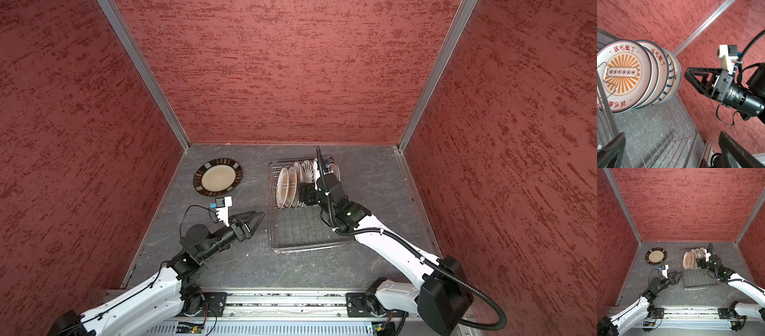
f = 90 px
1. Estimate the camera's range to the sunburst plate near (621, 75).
23.3 cm
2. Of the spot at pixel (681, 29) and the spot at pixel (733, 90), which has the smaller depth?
the spot at pixel (733, 90)
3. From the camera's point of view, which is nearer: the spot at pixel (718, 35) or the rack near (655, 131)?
the rack near (655, 131)
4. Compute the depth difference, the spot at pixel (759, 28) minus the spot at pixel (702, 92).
44.3 cm
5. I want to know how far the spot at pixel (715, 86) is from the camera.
21.6 cm
